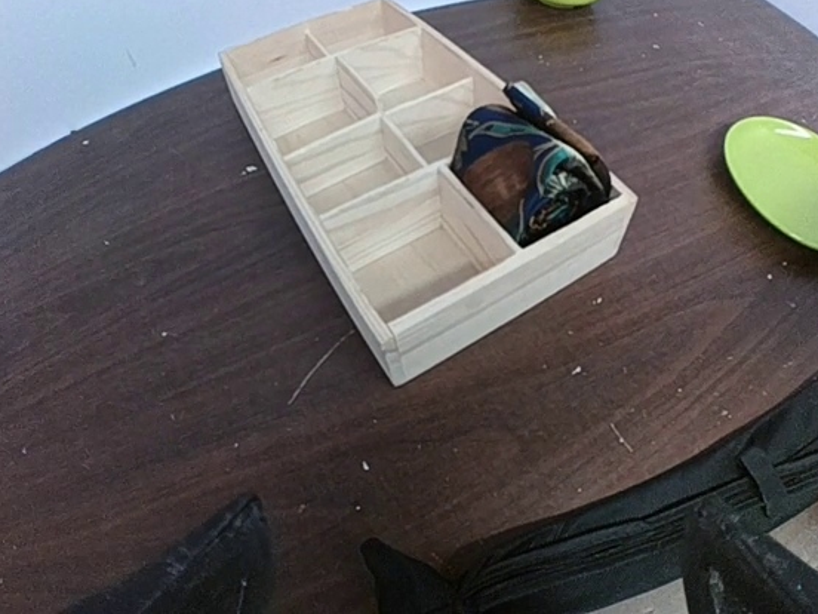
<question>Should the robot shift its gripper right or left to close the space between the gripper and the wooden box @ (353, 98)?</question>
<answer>left</answer>
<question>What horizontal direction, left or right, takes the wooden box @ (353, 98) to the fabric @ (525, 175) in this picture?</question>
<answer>right</answer>
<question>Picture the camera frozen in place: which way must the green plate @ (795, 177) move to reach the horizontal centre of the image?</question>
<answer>left</answer>
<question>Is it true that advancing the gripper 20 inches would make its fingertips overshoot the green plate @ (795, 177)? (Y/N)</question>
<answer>Y</answer>
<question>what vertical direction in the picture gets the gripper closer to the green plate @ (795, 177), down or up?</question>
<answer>up</answer>
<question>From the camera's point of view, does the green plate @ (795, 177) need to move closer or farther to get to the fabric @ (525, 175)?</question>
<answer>closer</answer>
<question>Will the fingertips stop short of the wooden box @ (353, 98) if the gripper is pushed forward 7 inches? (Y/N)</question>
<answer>Y</answer>
